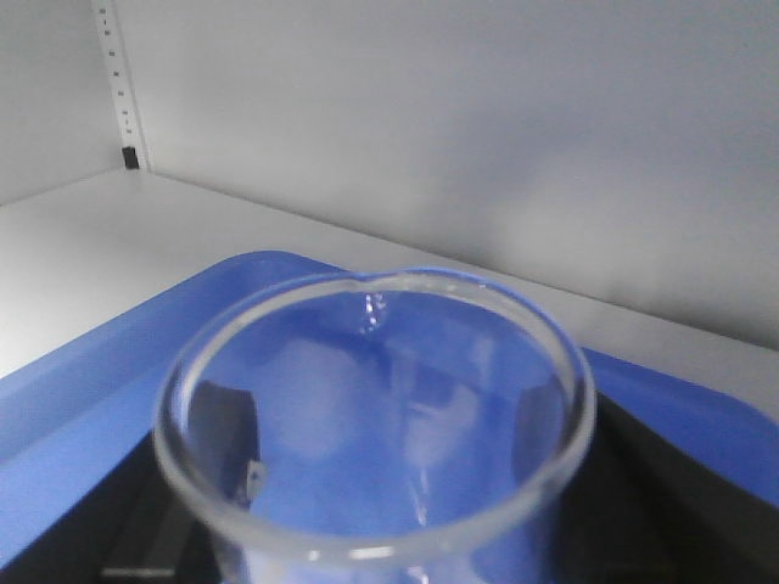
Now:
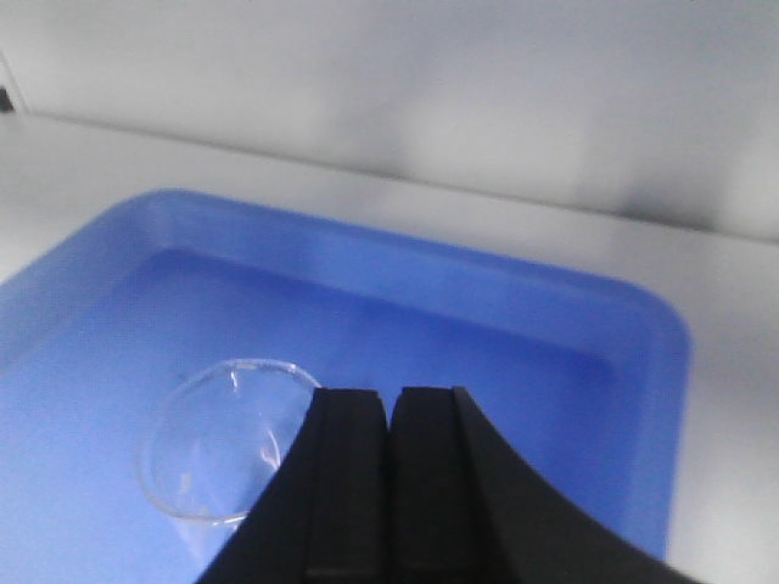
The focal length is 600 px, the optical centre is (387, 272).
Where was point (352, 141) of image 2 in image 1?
[446, 227]
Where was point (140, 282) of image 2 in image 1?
hidden
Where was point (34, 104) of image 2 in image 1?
[157, 163]
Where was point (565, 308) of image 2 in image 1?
[659, 409]
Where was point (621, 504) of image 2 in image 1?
out of view
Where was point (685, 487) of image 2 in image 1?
out of view
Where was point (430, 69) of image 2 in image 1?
[532, 169]
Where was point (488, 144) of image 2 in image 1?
[581, 243]
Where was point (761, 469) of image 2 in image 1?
out of view
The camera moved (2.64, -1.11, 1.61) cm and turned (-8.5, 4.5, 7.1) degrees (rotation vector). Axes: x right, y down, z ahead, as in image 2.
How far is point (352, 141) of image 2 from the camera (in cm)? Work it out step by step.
Same point in image 1: (446, 227)
Lens distortion: small
With the camera's turn undone = (446, 227) rotated by (8.5, -4.5, -7.1) degrees = (388, 132)
Shift in x = 388 - 352 = 36 px
Pixels from centre = 388 - 387 = 1 px
Depth = (focal length · move right - pixels from centre · move ahead) / shift = (600 · 2.64 - 1 · 1.61) / 36 = (1584 - 1.61) / 36 = 1582.39 / 36 = 44.0 cm
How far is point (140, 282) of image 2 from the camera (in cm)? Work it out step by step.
Same point in image 1: hidden, so can't triangulate
Depth ≈ 37.1 cm
